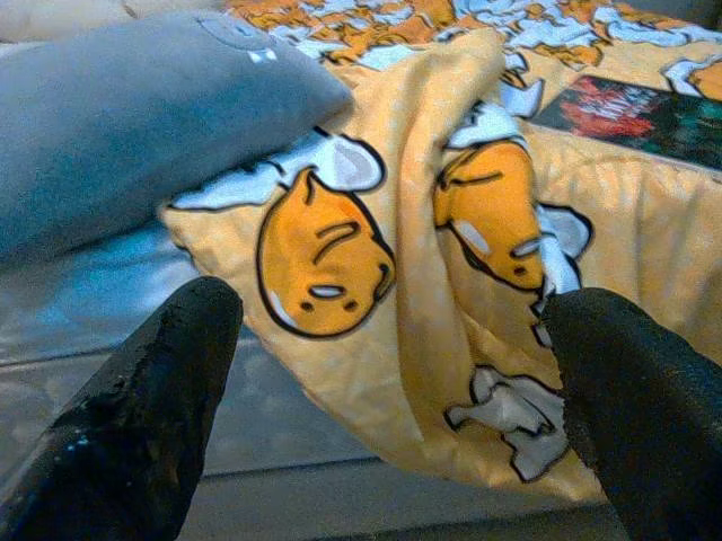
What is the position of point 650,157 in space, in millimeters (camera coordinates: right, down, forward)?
(260, -97, 410)

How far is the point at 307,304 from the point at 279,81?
0.725 feet

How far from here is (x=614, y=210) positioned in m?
0.374

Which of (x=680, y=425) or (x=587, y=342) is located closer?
(x=680, y=425)

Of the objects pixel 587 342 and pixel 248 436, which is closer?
pixel 587 342

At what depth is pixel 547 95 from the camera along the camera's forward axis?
530 millimetres

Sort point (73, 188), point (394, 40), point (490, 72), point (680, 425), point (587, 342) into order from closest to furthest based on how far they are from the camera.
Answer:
1. point (680, 425)
2. point (587, 342)
3. point (73, 188)
4. point (490, 72)
5. point (394, 40)

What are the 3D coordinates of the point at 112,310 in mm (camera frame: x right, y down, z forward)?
(-225, 41, 408)

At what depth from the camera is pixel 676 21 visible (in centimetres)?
76.6

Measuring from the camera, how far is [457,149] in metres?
0.382

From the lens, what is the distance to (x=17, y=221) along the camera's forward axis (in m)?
0.328

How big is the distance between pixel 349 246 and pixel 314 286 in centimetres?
4.1

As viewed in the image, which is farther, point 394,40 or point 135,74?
point 394,40

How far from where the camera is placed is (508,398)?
0.423 metres

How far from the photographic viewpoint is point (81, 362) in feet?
1.411

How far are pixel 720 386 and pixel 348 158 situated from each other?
14.09 inches

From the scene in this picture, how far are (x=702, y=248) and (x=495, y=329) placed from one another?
184mm

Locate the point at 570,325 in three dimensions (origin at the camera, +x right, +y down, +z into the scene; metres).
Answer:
(0.042, 0.012, 0.092)

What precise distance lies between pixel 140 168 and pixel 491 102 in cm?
33.5

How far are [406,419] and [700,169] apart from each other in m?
0.333

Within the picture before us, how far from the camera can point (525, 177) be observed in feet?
1.153

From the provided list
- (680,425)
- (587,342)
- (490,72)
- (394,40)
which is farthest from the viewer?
(394,40)

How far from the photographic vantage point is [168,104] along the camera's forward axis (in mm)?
379
